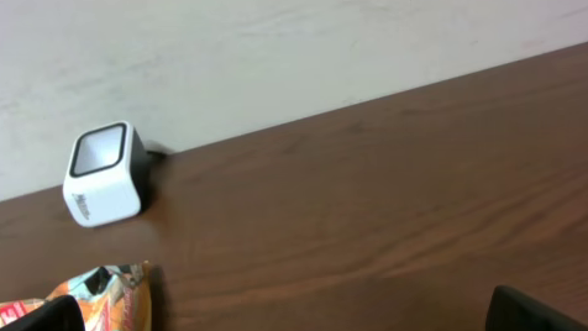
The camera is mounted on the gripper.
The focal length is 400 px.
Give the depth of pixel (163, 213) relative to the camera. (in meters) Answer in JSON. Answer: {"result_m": 0.474}
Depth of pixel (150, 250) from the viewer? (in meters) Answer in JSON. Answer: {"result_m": 0.416}
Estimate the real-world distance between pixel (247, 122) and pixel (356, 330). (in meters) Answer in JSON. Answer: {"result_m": 0.396}
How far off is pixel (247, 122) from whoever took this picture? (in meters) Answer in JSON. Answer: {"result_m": 0.609}
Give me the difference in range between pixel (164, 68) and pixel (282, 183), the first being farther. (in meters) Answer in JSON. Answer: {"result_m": 0.093}
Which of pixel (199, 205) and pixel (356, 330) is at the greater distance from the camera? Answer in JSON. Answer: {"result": "pixel (199, 205)"}
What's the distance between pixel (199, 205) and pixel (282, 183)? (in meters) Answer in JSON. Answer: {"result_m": 0.101}
